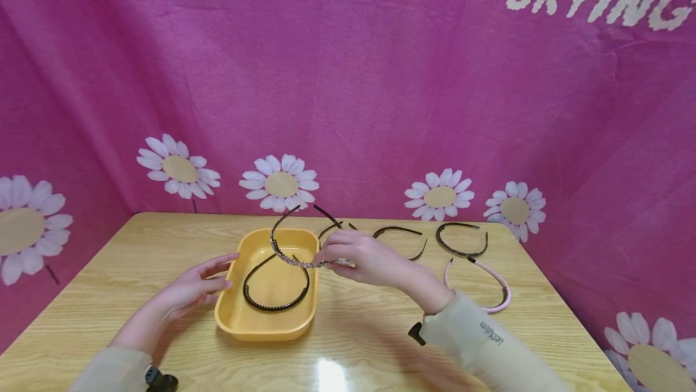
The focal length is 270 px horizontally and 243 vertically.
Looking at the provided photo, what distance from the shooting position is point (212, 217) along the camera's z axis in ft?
2.305

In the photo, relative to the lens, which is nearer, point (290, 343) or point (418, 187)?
point (290, 343)

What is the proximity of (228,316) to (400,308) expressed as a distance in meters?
0.317

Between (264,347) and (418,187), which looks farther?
(418,187)

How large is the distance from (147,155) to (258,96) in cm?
29.5

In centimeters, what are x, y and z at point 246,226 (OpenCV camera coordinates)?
(-24.4, 8.4, 68.6)

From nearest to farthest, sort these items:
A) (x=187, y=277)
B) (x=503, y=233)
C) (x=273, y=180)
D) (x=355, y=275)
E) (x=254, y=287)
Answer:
1. (x=355, y=275)
2. (x=187, y=277)
3. (x=254, y=287)
4. (x=273, y=180)
5. (x=503, y=233)

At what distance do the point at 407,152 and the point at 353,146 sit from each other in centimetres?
12.1

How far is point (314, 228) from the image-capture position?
697mm

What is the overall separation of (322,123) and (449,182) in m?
0.340

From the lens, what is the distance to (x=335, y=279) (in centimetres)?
56.7

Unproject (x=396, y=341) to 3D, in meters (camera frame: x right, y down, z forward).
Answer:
(0.092, 0.280, 0.475)

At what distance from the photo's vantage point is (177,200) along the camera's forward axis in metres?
0.680

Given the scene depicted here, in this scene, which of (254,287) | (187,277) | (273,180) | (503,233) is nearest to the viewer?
(187,277)

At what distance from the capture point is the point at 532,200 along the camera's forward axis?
2.171ft

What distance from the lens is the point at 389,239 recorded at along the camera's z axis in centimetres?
66.9

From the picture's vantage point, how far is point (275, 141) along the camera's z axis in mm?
583

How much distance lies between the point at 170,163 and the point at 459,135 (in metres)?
0.650

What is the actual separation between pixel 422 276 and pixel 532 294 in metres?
0.382

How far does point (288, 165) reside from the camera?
628 millimetres

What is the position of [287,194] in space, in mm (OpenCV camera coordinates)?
(-141, -6, 678)

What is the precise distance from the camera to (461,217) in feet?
2.428

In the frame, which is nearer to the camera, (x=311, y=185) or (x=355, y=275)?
(x=355, y=275)
